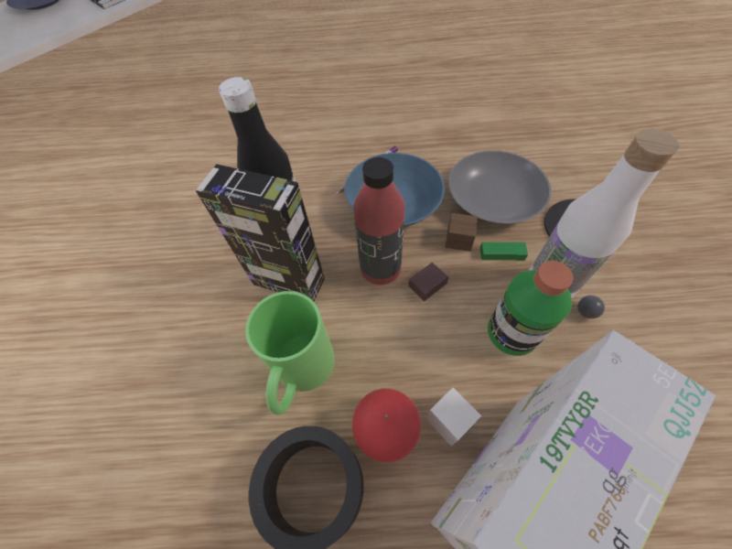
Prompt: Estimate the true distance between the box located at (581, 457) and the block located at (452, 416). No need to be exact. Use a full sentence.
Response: distance from the box located at (581, 457) to the block located at (452, 416) is roughly 171 mm

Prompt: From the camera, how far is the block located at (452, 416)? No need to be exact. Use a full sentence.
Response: The block located at (452, 416) lies at roughly 364 mm from the camera.

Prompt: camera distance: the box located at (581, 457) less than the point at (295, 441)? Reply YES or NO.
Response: YES.

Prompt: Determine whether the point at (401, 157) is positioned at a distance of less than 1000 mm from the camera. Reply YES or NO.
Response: YES.

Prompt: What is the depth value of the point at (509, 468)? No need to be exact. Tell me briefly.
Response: The point at (509, 468) is at a depth of 225 mm.

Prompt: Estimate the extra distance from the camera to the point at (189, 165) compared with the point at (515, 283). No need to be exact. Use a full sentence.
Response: Relative to the camera, the point at (189, 165) is deeper than the point at (515, 283) by 262 mm.

